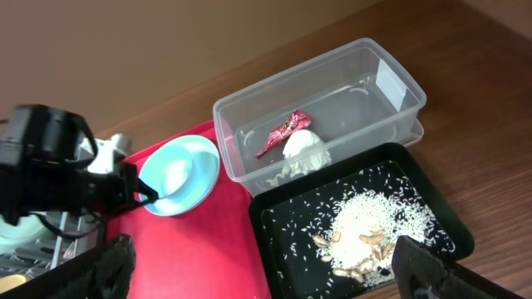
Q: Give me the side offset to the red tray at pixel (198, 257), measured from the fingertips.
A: left by 4.5 inches
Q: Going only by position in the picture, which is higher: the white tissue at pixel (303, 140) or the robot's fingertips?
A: the white tissue at pixel (303, 140)
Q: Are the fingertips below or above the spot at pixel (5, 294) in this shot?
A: above
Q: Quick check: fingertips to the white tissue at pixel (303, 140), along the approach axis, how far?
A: 14.4 inches
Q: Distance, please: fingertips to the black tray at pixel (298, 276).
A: 13.6 inches
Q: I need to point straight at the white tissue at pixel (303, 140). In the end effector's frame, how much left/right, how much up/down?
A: right by 2.7 inches, down by 4.4 inches
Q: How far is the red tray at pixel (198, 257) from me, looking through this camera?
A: 18.1 inches
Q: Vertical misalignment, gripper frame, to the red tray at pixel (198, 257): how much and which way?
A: down by 11.4 inches
